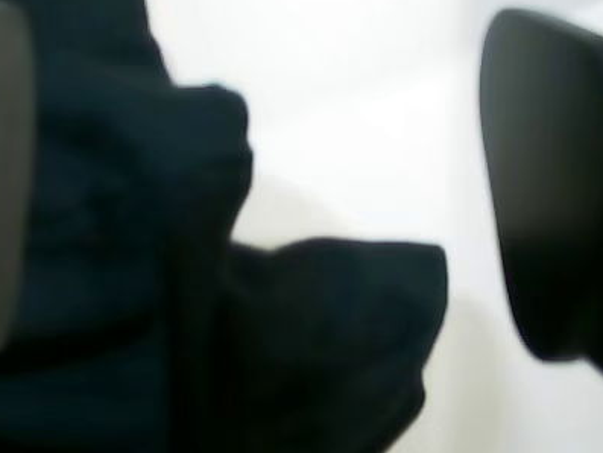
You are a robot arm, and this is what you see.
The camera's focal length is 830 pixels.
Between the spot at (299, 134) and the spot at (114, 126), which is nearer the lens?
The spot at (114, 126).
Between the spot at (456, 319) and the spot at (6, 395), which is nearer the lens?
The spot at (6, 395).
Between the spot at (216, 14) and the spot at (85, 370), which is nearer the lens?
The spot at (85, 370).
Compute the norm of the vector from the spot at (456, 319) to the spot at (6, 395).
About 11.4 centimeters.
